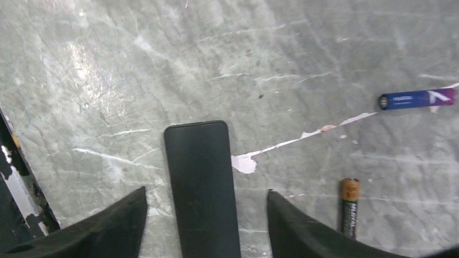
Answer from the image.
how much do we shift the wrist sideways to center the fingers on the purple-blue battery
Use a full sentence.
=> The arm's lateral step to align the jaws with the purple-blue battery is 13.4 cm to the right.
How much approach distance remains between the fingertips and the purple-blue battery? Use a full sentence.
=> The fingertips would come level with the purple-blue battery after a forward move of 5.9 cm.
